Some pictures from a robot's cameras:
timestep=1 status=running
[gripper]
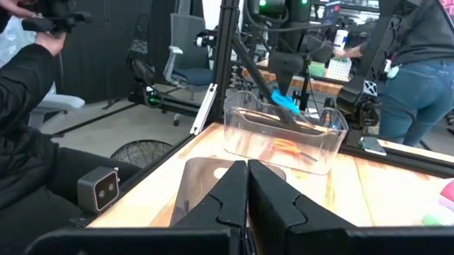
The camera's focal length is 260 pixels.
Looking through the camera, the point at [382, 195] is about 0.50m away.
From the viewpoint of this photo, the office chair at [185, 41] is 2.87m away.
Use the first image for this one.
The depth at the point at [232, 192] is 0.08m.
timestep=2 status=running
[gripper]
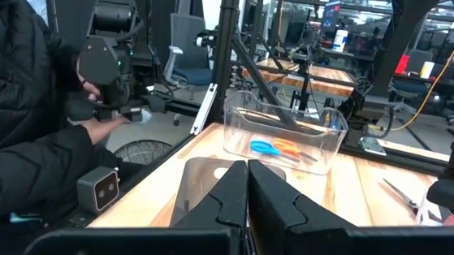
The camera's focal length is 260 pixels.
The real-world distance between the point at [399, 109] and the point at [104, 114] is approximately 4.15m.
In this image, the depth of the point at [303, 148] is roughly 0.54m.
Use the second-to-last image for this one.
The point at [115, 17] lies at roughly 2.88m from the camera.
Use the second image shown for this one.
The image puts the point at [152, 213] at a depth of 0.37m.
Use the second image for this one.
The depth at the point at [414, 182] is 0.57m.
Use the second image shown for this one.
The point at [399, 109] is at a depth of 3.65m.
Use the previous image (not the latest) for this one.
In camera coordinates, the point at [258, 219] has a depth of 0.09m.
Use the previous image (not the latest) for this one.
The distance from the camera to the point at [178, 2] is 3.58m.
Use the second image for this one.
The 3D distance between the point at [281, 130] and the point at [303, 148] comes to 0.06m.
